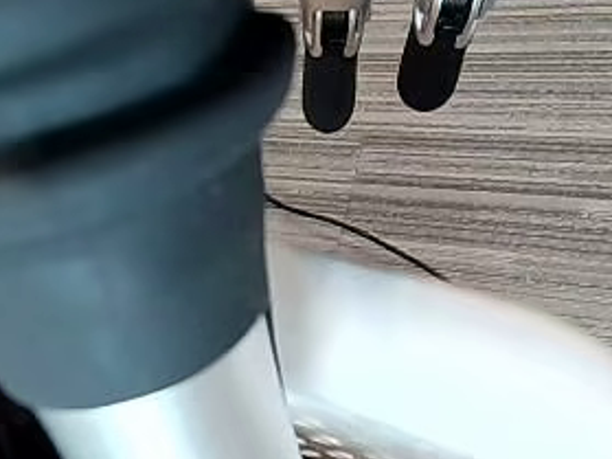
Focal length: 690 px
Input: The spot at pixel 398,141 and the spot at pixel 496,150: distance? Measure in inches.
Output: 3.7 inches
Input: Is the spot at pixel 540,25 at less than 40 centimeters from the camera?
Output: no
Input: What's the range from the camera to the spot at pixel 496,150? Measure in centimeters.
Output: 68.0 centimeters
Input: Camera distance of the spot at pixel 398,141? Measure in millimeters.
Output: 711 millimeters
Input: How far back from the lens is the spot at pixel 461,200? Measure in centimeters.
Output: 66.8 centimeters
